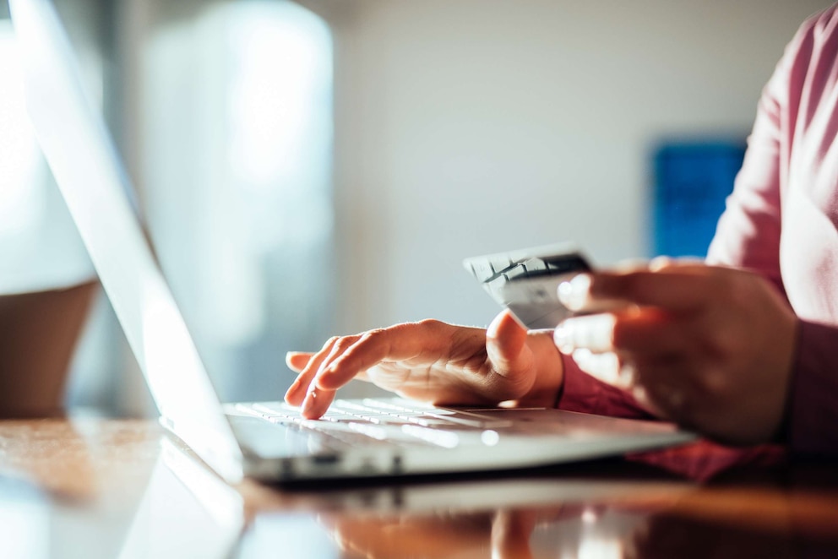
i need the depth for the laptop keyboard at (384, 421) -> Maybe 72.0 centimetres.
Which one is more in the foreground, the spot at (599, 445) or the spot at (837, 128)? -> The spot at (599, 445), by the look of it.
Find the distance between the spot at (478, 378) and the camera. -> 82.9 centimetres or so.
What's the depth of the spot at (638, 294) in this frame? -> Depth: 61.0 centimetres.
